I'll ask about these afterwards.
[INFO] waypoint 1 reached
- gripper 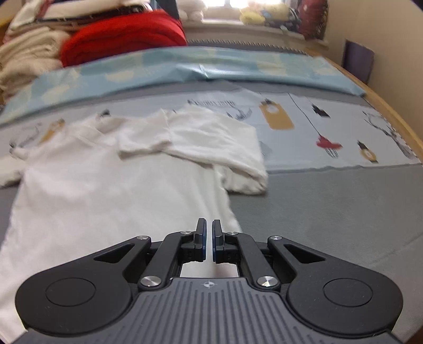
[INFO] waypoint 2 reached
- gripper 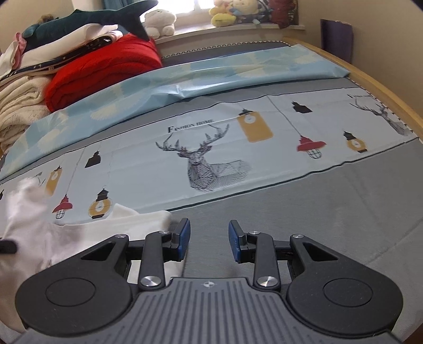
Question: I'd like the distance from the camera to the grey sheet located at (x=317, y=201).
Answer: That's 30.6 centimeters.

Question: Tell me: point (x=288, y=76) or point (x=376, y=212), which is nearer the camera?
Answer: Point (x=376, y=212) is nearer.

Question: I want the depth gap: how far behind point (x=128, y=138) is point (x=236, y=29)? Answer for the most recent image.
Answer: Roughly 47.5 centimeters.

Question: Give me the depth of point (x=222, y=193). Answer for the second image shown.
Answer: I'd estimate 35.6 centimeters.

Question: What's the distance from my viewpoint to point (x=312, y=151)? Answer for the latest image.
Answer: I'd estimate 38.6 centimeters.

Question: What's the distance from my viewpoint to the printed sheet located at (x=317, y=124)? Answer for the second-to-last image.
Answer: It's about 44.1 centimeters away.

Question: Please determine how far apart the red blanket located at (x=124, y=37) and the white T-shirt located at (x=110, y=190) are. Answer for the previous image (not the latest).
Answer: 66.9 centimeters

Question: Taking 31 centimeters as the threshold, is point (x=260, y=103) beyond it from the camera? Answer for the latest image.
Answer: yep

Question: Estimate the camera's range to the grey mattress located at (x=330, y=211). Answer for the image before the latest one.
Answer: Somewhere near 27.2 centimeters.

